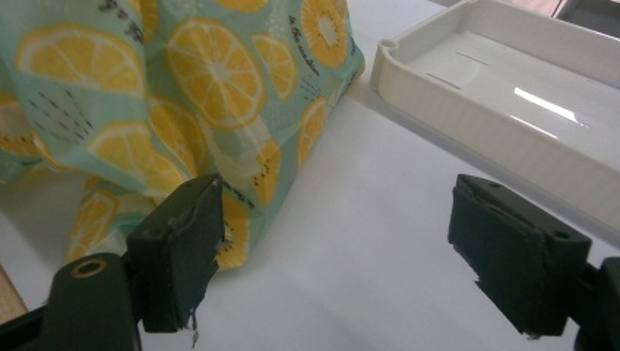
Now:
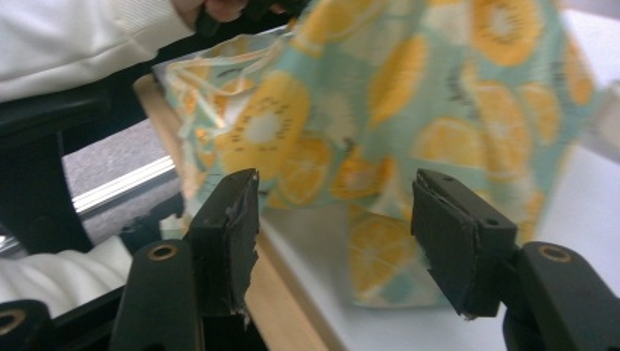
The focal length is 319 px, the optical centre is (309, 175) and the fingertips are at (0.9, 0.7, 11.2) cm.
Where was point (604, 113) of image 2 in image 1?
[380, 73]
